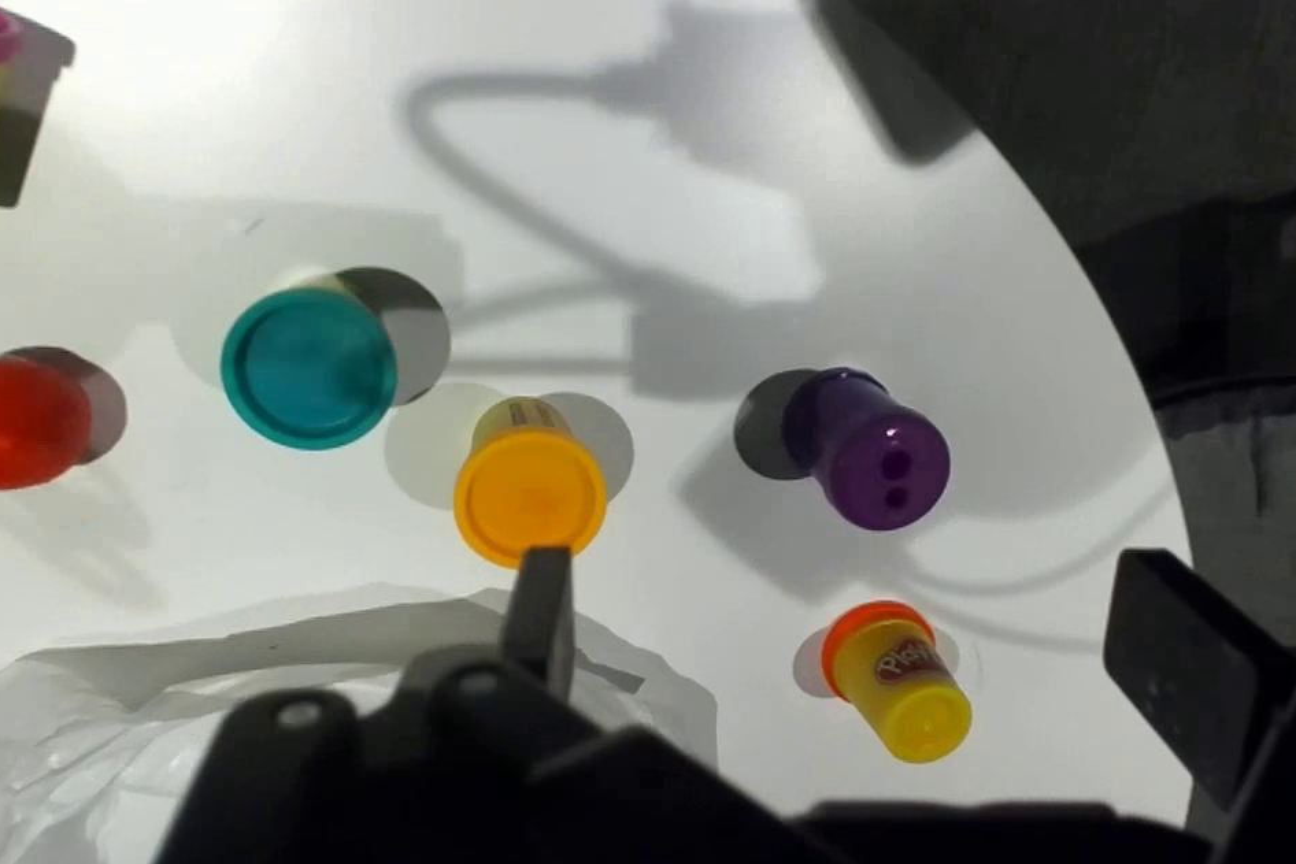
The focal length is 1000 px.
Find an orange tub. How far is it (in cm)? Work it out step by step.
Location: (532, 486)
Edges: (455, 494), (597, 465)
Apparent size = sqrt((597 - 455)^2 + (494 - 465)^2) = 145 px
Physical size: about 4.8 cm
Distance from the camera = focal length * physical size / apparent size = 1000 * 4.8 / 145 = 33.1 cm
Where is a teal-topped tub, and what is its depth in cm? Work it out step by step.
Location: (308, 366)
Edges: (232, 407), (386, 330)
Apparent size = sqrt((386 - 232)^2 + (407 - 330)^2) = 172 px
Physical size: about 5.1 cm
Distance from the camera = focal length * physical size / apparent size = 1000 * 5.1 / 172 = 29.7 cm
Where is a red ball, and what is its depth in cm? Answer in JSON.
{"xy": [6, 421], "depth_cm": 30.5}
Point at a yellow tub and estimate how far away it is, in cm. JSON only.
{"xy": [903, 692], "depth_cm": 39.8}
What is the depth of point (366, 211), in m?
0.342
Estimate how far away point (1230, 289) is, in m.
1.295
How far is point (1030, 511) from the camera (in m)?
0.441
